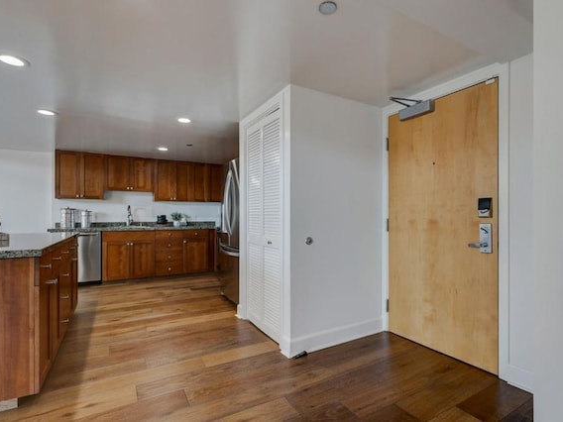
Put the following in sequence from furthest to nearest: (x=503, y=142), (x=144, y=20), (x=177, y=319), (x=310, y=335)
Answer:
(x=177, y=319)
(x=310, y=335)
(x=503, y=142)
(x=144, y=20)

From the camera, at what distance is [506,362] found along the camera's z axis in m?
1.96

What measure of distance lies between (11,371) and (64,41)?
1932mm

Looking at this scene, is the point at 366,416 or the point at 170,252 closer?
the point at 366,416

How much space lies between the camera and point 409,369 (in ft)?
7.02

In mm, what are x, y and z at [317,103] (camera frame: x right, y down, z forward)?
(305, -909, 2476)

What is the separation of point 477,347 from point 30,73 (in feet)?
12.5

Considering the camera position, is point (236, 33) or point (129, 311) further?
point (129, 311)

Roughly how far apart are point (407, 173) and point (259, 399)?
6.93 feet

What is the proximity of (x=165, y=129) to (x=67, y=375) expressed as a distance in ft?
8.71

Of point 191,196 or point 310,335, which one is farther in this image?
point 191,196

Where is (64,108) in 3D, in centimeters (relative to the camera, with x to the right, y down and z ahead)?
(-211, -100, 285)

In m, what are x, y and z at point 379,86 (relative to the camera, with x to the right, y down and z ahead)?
(0.79, -1.01, 2.38)

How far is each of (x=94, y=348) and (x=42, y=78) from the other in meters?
2.18

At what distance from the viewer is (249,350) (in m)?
2.43

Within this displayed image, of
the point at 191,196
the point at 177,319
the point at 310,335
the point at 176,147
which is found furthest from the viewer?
the point at 191,196

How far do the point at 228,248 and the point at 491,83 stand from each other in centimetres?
292

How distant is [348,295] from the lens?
262 centimetres

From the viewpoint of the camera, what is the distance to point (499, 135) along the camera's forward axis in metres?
2.01

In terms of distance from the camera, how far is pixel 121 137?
390 cm

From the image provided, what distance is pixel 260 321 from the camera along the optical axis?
282cm

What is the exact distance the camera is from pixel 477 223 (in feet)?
6.98

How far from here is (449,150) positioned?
2.28m
